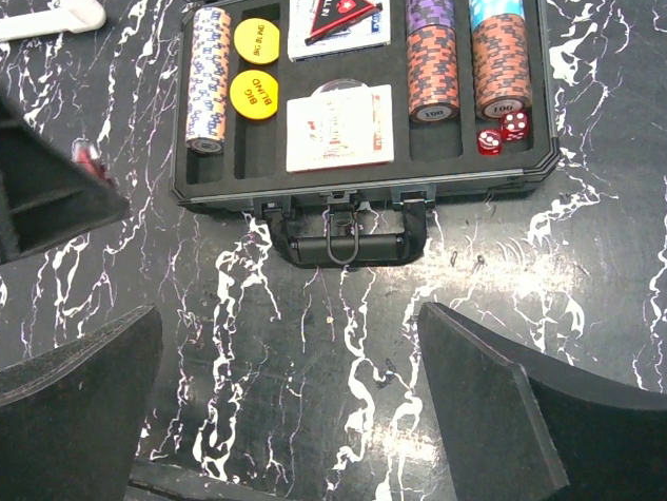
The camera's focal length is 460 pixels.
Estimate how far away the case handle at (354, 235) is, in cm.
41.0
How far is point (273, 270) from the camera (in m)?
0.45
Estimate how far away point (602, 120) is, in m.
0.38
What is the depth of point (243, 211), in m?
0.47
